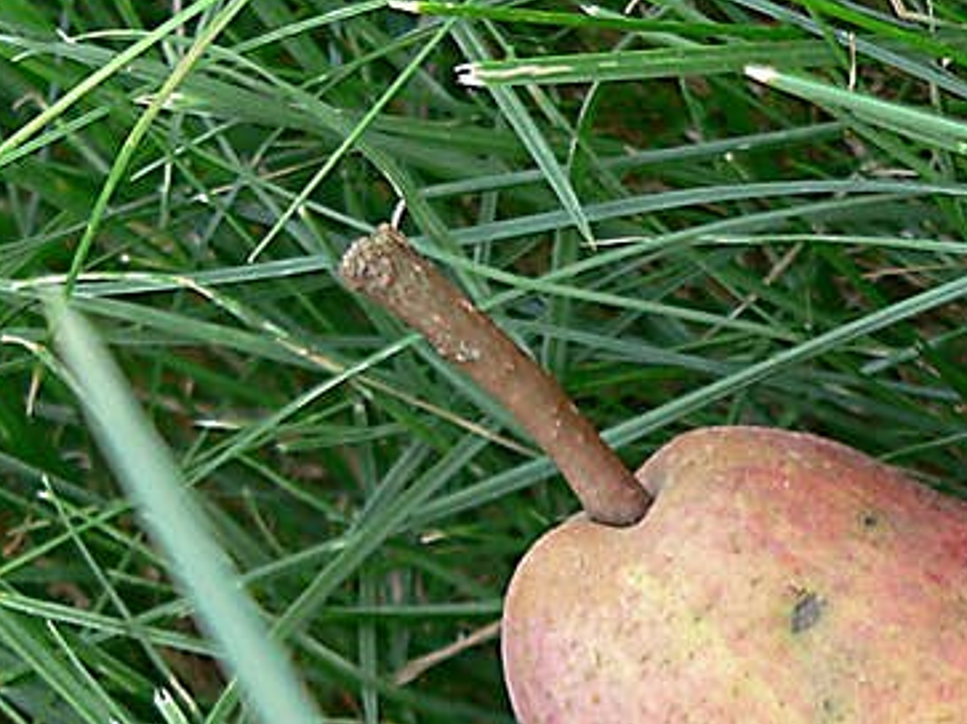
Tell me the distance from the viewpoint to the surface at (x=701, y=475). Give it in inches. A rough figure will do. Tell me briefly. About 13 inches.
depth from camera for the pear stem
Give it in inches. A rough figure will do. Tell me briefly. 13 inches from the camera.
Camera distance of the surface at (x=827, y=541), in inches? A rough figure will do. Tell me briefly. 13 inches from the camera.
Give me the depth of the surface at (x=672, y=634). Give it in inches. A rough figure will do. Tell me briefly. Maybe 13 inches.
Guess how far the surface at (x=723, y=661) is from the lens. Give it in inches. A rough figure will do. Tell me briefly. 13 inches, roughly.
